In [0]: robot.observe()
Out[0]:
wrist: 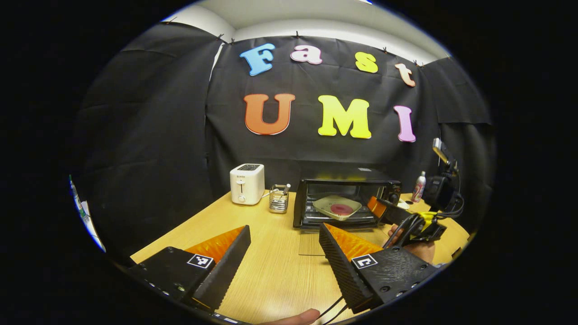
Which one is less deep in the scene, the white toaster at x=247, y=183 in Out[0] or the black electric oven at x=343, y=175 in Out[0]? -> The black electric oven
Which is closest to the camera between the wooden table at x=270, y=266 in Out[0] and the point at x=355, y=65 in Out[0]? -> The wooden table at x=270, y=266 in Out[0]
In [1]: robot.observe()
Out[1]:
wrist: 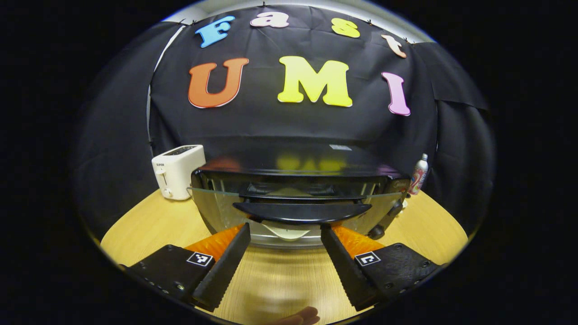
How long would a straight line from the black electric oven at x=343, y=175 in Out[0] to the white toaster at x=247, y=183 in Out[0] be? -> 369 millimeters
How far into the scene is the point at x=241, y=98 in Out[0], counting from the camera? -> 823 millimeters
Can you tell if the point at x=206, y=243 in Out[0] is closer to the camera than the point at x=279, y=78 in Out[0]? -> Yes
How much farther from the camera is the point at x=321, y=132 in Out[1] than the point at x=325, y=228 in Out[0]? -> 510 millimeters
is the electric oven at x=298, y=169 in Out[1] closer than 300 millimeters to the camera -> Yes
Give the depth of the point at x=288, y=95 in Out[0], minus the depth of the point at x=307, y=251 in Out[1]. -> 580 millimeters
